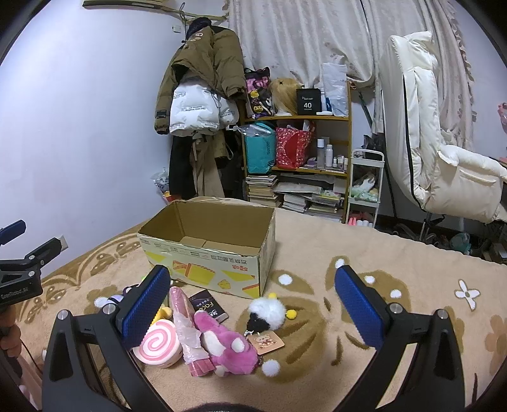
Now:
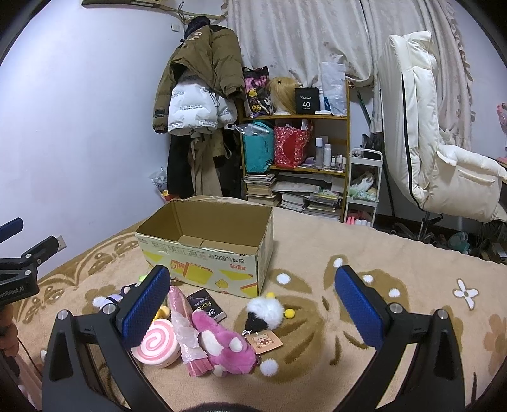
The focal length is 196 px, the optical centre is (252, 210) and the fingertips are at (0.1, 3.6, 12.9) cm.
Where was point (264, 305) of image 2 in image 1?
[266, 306]
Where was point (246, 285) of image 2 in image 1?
[248, 286]
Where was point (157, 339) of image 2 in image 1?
[160, 340]
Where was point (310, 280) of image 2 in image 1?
[311, 281]
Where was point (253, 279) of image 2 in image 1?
[255, 280]
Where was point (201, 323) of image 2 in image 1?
[203, 323]
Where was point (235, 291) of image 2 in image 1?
[238, 291]
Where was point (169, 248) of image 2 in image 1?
[171, 249]
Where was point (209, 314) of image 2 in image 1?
[212, 314]
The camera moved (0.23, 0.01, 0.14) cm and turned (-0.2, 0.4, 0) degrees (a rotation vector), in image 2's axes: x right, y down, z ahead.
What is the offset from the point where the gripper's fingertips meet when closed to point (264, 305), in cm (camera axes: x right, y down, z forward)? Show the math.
Same point in image 1: (266, 306)
Lens distortion: small
With the camera's turn undone = (266, 306) rotated by (0.2, -0.4, 0) degrees = (265, 305)
Disparity in x = 265 - 264 = 1 px, too small to triangulate
Depth by eye ~ 26.6 cm
Right of the camera ~ 1.8 cm
Down from the camera ~ 14.2 cm
Offset = (right, down, depth) - fingertips = (1.8, 14.2, 26.6) - (0.1, 3.6, 12.9) = (1.7, 10.6, 13.7) cm
Between the fingers? no
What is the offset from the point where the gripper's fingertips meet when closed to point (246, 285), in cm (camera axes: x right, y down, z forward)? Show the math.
Same point in image 1: (248, 286)
Lens distortion: small
With the camera's turn undone = (248, 286) rotated by (0.2, -0.4, 0) degrees = (247, 285)
Disparity in x = 247 - 246 = 1 px, too small to triangulate
Depth by eye ~ 30.9 cm
Right of the camera ~ -1.0 cm
Down from the camera ~ 12.5 cm
Offset = (right, down, depth) - fingertips = (-1.0, 12.5, 30.9) - (0.1, 3.6, 12.9) = (-1.1, 8.9, 18.0) cm
Between the fingers? no
